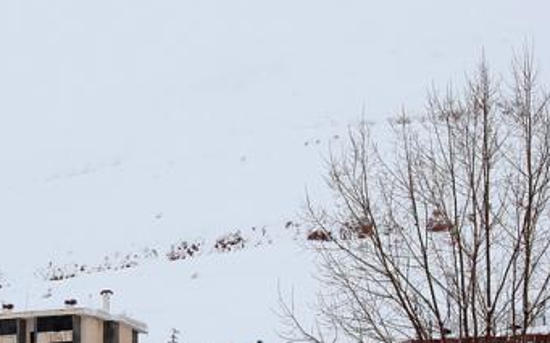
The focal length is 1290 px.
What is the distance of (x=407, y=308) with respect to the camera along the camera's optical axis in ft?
88.2

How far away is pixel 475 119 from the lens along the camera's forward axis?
28.0 meters

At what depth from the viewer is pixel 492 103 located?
28.7m

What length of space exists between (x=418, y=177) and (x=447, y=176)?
151 cm

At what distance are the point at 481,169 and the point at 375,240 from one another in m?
3.00

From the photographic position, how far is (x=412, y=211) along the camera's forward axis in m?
29.3

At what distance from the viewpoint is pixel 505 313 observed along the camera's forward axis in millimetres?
28462

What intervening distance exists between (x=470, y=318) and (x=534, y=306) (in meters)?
2.03

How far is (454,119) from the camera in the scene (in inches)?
1132

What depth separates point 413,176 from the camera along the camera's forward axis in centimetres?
2998

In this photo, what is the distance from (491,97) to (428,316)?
502 cm

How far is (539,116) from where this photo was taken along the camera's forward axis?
27875 millimetres

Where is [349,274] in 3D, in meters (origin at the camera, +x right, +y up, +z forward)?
(1.75, -2.45, 30.63)

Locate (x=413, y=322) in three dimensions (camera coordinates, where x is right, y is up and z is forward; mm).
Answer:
(2915, -3194, 27241)

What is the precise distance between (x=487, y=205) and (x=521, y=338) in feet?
9.44

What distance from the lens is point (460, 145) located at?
28.4 metres

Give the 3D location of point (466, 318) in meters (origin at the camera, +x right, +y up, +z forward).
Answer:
(4.16, -3.19, 28.14)
